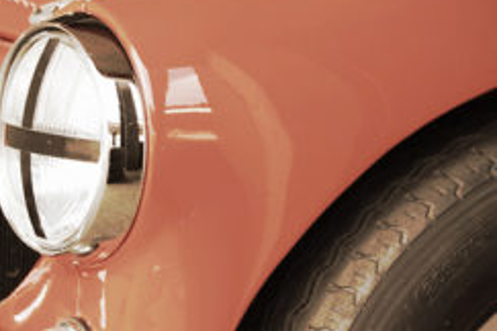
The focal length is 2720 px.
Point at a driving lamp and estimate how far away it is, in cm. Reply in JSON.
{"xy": [68, 137], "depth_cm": 222.2}
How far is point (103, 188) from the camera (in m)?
2.20
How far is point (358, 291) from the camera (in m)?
2.23
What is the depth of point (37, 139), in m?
2.24
